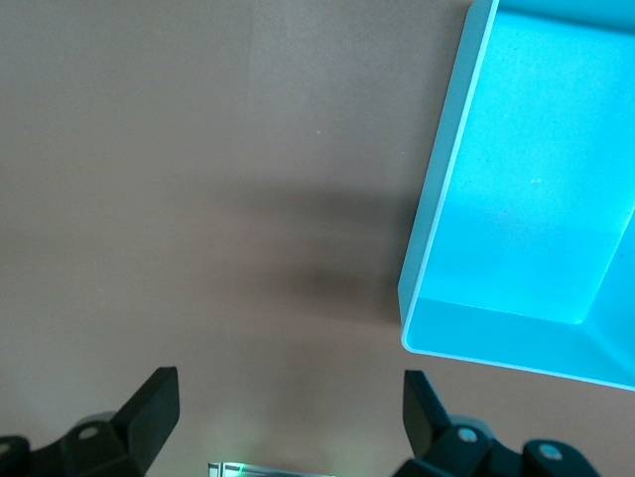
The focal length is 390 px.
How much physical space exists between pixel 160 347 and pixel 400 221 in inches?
13.17

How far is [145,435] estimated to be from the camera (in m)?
0.121

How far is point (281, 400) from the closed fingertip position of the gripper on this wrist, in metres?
0.370

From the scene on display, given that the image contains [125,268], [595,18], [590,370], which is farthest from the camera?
[125,268]

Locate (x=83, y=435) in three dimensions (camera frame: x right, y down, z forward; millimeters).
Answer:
(-65, 53, 104)

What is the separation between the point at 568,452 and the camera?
9.5 cm

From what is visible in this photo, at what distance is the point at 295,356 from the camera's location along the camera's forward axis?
0.476 meters

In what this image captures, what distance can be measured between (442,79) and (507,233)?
0.577 feet

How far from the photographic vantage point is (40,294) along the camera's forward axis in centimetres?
46.6

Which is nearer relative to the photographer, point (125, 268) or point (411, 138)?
point (411, 138)

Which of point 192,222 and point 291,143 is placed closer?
point 291,143

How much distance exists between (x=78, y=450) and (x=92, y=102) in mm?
390

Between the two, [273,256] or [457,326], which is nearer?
[457,326]

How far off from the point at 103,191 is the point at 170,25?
188mm

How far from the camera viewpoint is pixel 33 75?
1.264 ft

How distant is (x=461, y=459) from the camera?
0.095 metres

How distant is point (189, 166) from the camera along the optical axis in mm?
407

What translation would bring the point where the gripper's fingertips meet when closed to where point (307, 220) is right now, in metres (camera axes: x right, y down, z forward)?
(-0.003, -0.081, 0.256)

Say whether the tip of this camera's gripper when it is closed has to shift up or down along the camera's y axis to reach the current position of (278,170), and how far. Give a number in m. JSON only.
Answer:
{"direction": "up", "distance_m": 0.133}

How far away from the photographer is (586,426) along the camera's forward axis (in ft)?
1.608

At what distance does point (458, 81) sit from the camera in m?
0.327

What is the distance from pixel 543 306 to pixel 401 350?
0.170 m

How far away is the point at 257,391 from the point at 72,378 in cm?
24.7

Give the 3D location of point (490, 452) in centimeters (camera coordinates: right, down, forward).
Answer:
(4.5, 5.6, 10.0)

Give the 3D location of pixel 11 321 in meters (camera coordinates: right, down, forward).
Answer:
(-0.390, 0.103, 0.481)

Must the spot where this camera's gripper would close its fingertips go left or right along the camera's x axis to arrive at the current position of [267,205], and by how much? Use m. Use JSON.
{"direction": "left", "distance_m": 0.046}

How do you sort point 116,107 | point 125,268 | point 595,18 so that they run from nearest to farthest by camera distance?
1. point 595,18
2. point 116,107
3. point 125,268
